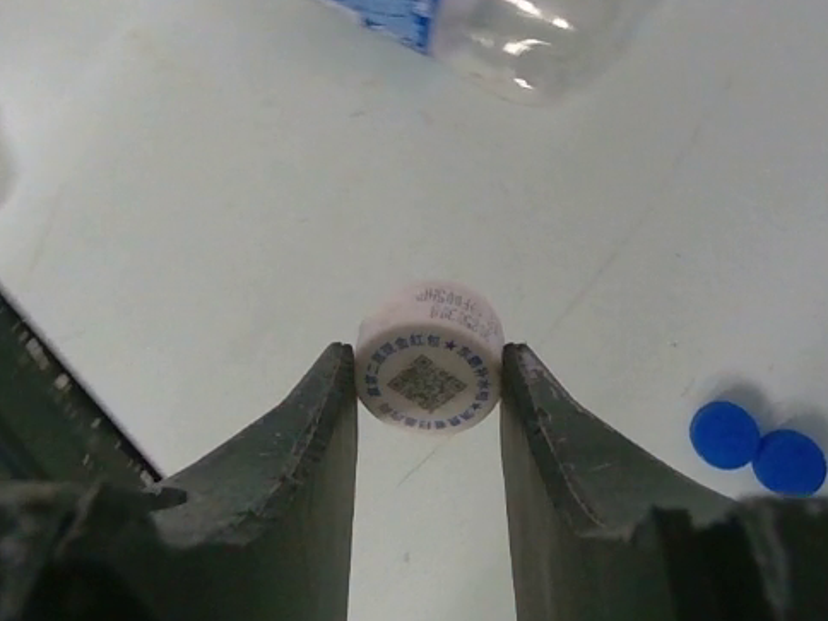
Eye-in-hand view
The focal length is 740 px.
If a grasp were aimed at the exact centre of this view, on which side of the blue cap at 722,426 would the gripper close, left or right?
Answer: Left.
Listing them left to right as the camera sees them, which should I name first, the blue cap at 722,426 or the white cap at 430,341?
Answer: The white cap.
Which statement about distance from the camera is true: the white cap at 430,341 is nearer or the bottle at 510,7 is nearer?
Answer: The white cap is nearer.
